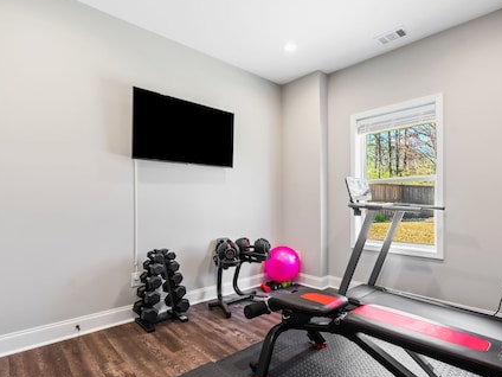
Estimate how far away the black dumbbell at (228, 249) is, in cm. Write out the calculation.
Edge pixels: (227, 238), (227, 264)
True span ~ 26.3 cm
Apparent span = 264 - 238 = 26 px
Focal length ~ 300 px
Distance = focal length * true span / apparent span = 300 * 26.3 / 26 = 303.5 cm
